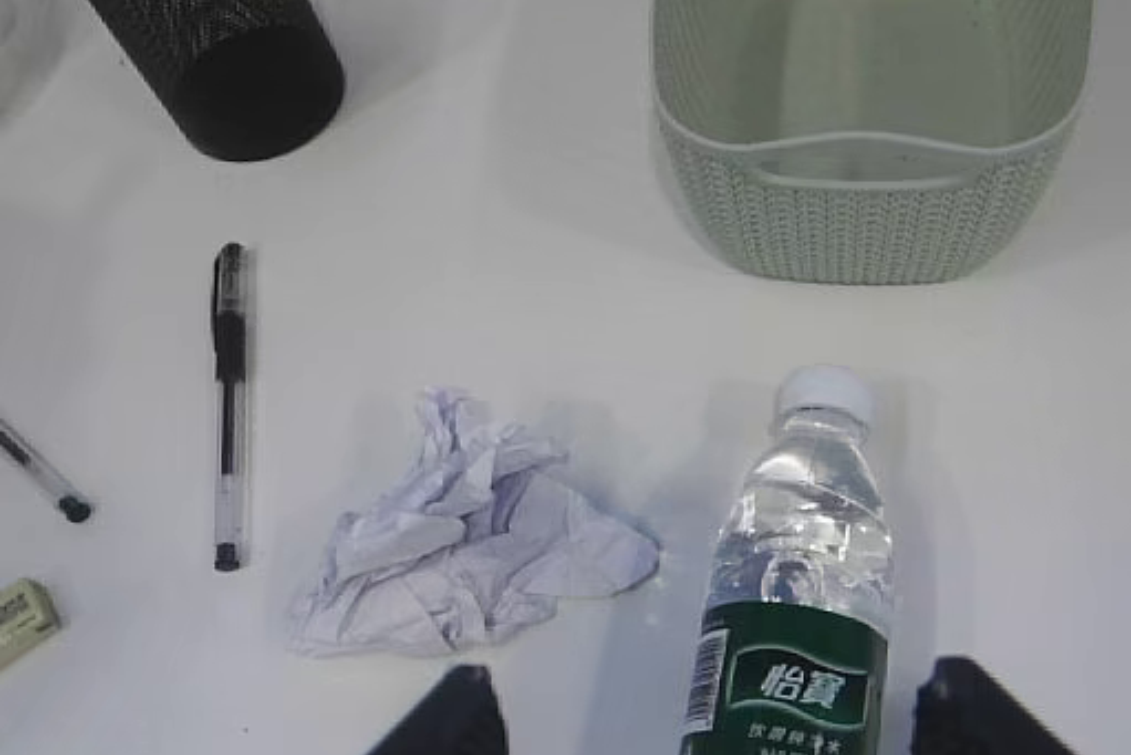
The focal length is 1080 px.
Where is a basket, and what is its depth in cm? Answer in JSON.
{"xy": [866, 200], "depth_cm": 37.4}
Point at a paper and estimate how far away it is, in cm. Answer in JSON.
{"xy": [454, 565], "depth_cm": 37.2}
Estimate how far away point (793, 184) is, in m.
0.369
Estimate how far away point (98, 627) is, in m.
0.406
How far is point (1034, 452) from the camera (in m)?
0.403
